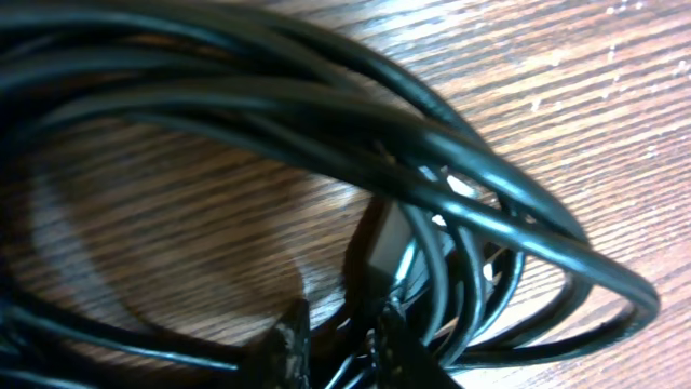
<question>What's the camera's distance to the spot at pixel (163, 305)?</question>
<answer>8.9 centimeters</answer>
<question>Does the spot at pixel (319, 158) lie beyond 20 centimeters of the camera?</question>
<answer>no</answer>
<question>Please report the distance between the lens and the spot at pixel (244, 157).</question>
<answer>7.6 centimeters</answer>
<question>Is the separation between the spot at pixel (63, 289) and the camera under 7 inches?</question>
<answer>yes</answer>
